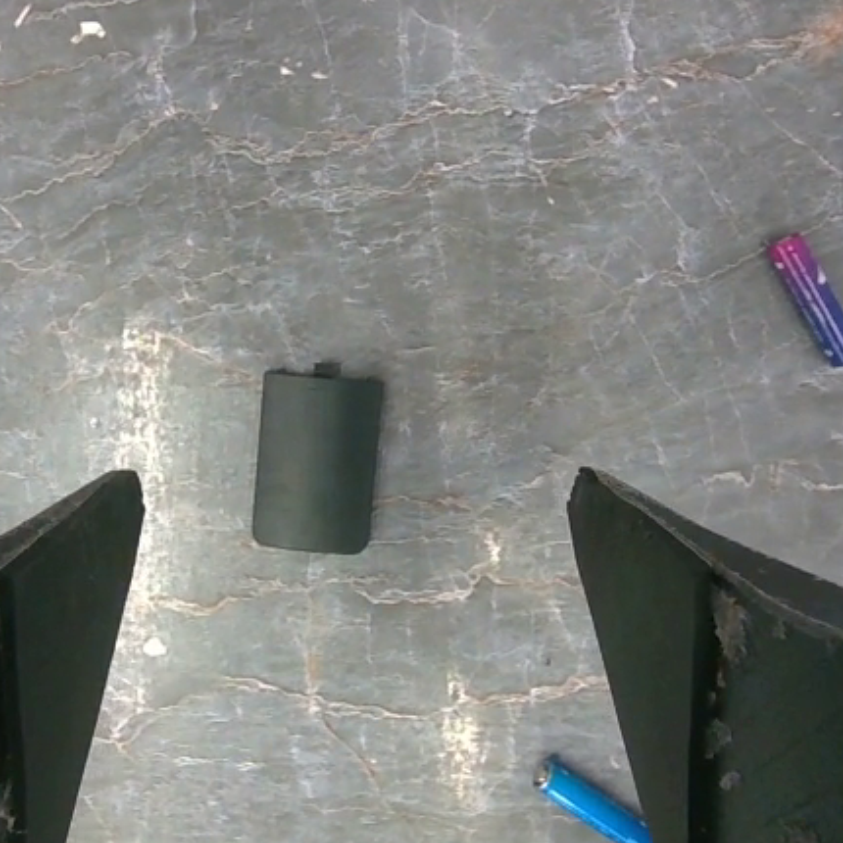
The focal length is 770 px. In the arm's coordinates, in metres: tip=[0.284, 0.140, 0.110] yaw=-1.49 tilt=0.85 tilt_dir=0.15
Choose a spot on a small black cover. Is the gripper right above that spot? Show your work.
Small black cover: at (320, 418)
Going straight down, the gripper lands at: (376, 442)
Offset right in the picture ≈ -0.017 m
Offset up in the picture ≈ 0.007 m
Picture right, in the arm's axes = (cos(yaw), sin(yaw)) = (cos(-1.49), sin(-1.49)) = (0.081, -0.997)
Picture up, in the arm's axes = (-sin(yaw), cos(yaw)) = (0.997, 0.081)
Move = offset right * picture right + offset up * picture up = -0.017 * (0.081, -0.997) + 0.007 * (0.997, 0.081) = (0.006, 0.018) m
Goal = tip + move = (0.284, 0.140) + (0.006, 0.018) = (0.290, 0.158) m
Distance to move = sqrt(0.006^2 + 0.018^2) = 0.019 m
Lined up (within 0.02 m)? 0.019 < 0.02, so yes
